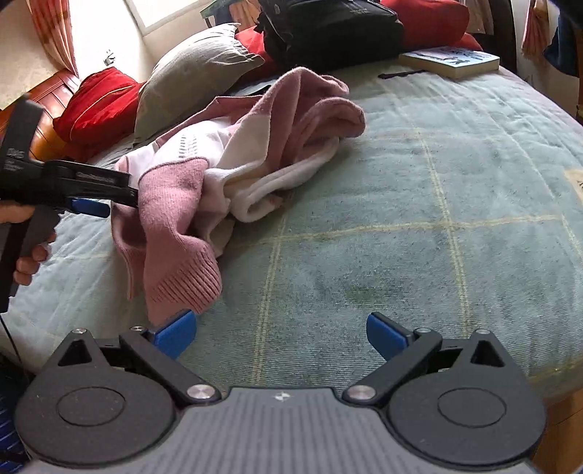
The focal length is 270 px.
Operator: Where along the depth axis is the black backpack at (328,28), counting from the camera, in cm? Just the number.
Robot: 43.8
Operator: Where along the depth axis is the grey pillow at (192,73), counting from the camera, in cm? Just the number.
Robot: 61.5
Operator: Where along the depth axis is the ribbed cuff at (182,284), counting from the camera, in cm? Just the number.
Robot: 19.6
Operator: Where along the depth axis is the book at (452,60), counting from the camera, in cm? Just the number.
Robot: 42.7
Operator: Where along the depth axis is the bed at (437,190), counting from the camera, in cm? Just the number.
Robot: 23.4
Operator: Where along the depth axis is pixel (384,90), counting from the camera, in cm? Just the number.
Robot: 41.4
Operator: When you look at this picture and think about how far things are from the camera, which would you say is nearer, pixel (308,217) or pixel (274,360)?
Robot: pixel (274,360)
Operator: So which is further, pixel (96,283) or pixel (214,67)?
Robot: pixel (214,67)
